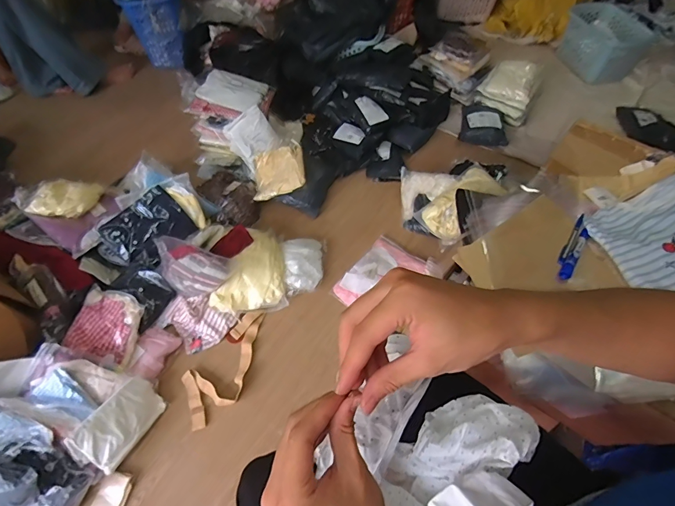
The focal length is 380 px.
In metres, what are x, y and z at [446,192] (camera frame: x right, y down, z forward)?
(0.395, -0.217, 1.367)

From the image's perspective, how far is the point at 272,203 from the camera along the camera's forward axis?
1.54 m

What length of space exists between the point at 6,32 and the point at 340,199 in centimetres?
175.6

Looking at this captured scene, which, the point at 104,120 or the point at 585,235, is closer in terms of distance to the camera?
the point at 585,235

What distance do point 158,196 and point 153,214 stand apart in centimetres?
6.7

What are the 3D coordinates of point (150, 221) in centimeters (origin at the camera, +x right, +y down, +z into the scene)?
(-66.1, -11.0, 134.2)

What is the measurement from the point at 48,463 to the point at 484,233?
1.16 meters

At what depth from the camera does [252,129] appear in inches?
60.91

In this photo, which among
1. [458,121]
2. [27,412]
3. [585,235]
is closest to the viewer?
[585,235]

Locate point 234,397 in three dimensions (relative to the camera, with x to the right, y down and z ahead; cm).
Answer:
(-30.6, 43.0, 112.5)

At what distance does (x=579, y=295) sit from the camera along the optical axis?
32.2cm

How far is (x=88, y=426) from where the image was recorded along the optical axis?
96.8 centimetres

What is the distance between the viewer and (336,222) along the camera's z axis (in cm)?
156.6

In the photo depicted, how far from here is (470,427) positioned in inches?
20.70

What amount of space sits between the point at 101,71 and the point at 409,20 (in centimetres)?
181.3

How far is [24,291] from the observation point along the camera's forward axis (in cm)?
121.0

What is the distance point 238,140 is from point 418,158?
0.83 m

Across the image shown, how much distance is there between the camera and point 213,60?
1751 millimetres

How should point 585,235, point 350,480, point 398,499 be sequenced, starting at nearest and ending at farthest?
point 350,480
point 398,499
point 585,235

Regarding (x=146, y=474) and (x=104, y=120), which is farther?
(x=104, y=120)

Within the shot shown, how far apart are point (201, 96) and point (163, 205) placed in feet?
1.70

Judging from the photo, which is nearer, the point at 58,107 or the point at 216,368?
the point at 216,368

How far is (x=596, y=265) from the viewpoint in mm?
704
